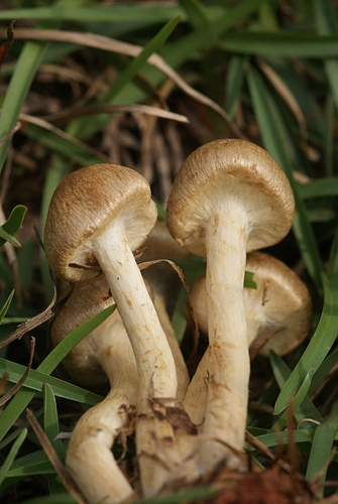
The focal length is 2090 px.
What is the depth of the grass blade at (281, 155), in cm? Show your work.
Endpoints: (254, 68), (320, 291)
Physical span ≈ 7.8 cm
Apparent span = sqrt((320 - 254)^2 + (291 - 68)^2) = 233 px
Depth = focal length * physical span / apparent span = 2090 * 7.8 / 233 = 70.0 cm
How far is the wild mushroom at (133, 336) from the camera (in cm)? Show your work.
Endpoints: (91, 165), (131, 495)
Physical span ≈ 10.4 cm
Apparent span = sqrt((131 - 91)^2 + (495 - 165)^2) = 332 px
Depth = focal length * physical span / apparent span = 2090 * 10.4 / 332 = 65.5 cm
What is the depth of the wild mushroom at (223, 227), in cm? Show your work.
Endpoints: (229, 139), (229, 458)
Physical span ≈ 9.9 cm
Apparent span = 458 - 139 = 319 px
Depth = focal length * physical span / apparent span = 2090 * 9.9 / 319 = 64.9 cm
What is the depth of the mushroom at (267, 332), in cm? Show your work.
Endpoints: (185, 399), (310, 297)
Physical span ≈ 5.2 cm
Apparent span = sqrt((310 - 185)^2 + (399 - 297)^2) = 161 px
Depth = focal length * physical span / apparent span = 2090 * 5.2 / 161 = 67.5 cm
